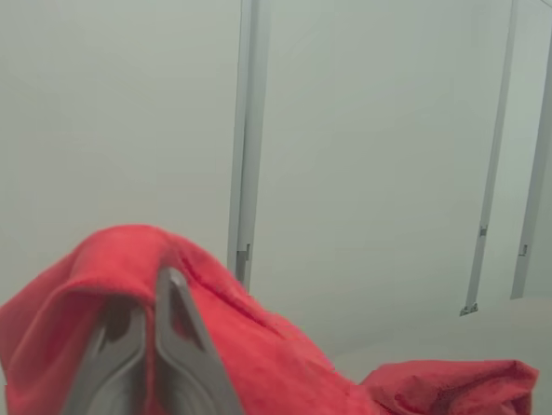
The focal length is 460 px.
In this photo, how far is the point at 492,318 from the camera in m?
1.010

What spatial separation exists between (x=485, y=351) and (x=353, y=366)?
0.225 metres

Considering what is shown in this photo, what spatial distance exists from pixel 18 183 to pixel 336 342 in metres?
0.904

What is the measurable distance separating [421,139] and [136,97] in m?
0.854

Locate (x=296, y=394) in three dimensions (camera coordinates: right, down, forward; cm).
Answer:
(0.5, 4.0, 9.8)

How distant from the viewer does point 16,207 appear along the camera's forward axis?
0.596m

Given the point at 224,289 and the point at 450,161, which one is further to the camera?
the point at 450,161

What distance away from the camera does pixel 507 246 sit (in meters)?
1.768

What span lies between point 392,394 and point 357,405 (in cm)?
47.3

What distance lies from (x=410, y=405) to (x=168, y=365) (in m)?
0.528

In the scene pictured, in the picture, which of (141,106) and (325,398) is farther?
(141,106)

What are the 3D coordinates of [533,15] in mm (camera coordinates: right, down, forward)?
(774, -586, 1657)

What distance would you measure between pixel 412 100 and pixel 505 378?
2.937 ft

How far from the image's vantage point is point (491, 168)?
5.419 ft

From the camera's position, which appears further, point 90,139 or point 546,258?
point 546,258

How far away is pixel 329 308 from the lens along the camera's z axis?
3.888 ft

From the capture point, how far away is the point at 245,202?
3.109ft

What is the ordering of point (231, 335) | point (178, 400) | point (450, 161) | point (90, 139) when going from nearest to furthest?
1. point (178, 400)
2. point (231, 335)
3. point (90, 139)
4. point (450, 161)

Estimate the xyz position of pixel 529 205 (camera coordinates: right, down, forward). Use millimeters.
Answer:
(742, 1, 1582)

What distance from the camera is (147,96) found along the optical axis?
0.745 m

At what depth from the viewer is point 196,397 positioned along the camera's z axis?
0.066m

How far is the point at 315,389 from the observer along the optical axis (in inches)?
4.01

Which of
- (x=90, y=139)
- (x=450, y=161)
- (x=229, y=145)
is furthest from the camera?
(x=450, y=161)
